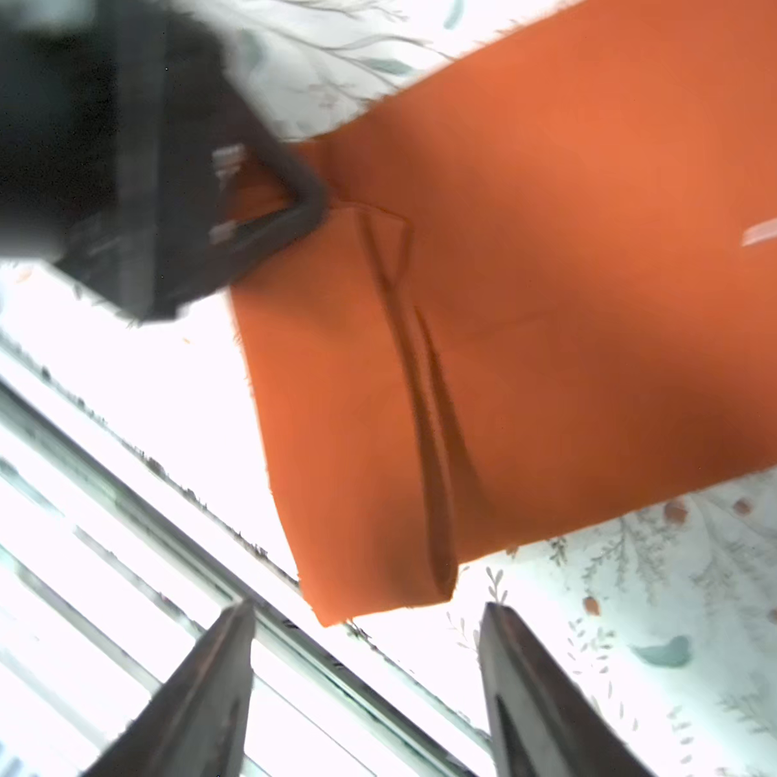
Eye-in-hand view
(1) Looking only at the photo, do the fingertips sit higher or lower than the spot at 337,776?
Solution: Higher
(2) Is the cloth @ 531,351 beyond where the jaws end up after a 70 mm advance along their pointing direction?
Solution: Yes
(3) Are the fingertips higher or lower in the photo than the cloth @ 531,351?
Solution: Lower
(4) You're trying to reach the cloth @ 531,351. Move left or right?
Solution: right
